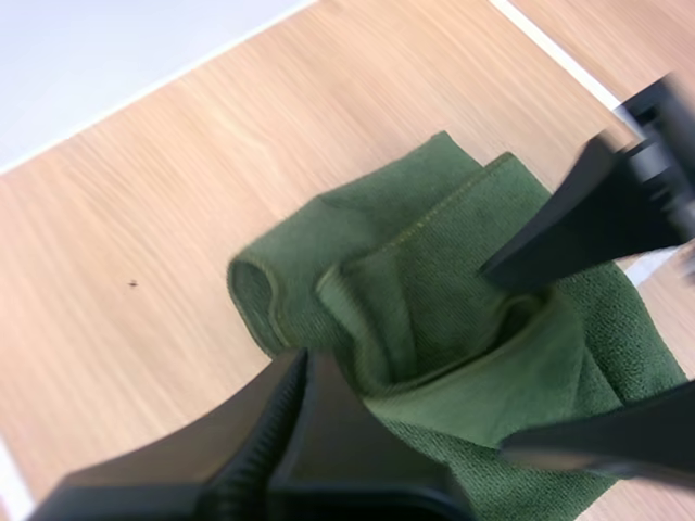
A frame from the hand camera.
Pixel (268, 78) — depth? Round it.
Approx. 30 cm
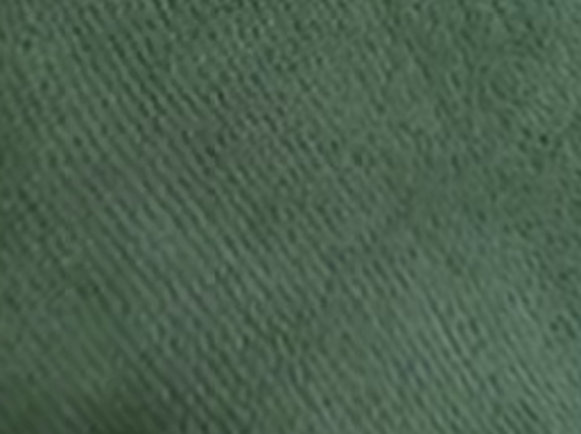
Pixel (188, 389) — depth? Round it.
Approx. 11 cm
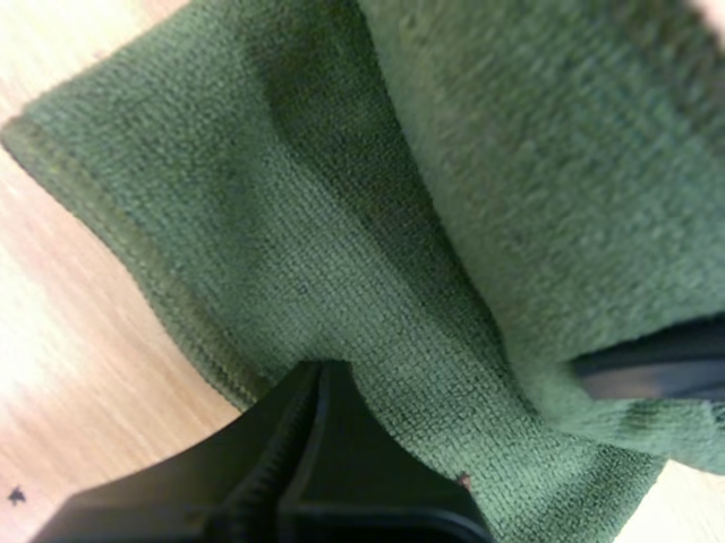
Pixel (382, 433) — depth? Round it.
Approx. 8 cm
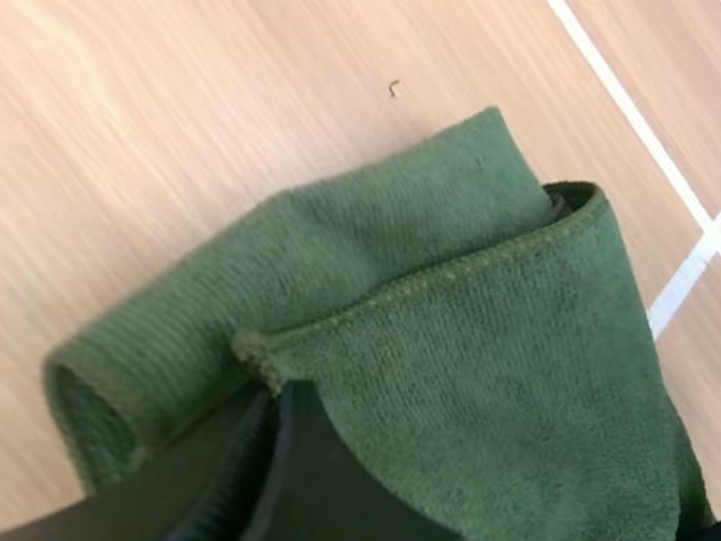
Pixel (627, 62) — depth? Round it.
Approx. 30 cm
